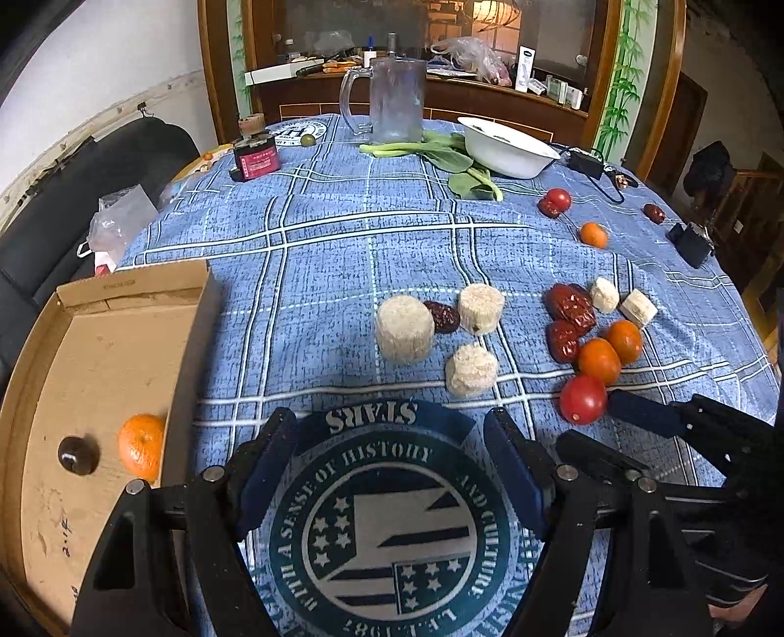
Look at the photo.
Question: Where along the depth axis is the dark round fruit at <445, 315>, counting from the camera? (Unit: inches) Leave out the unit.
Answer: 7.2

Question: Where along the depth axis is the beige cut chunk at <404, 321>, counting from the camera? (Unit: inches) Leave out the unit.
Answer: 6.4

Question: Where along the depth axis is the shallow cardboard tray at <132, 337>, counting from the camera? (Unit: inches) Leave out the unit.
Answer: 6.7

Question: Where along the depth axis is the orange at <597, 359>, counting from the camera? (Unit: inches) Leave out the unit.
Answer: 6.1

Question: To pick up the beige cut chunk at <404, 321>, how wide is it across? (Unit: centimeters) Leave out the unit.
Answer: 3.2

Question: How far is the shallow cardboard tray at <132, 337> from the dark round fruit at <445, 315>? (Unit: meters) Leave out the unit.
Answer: 0.236

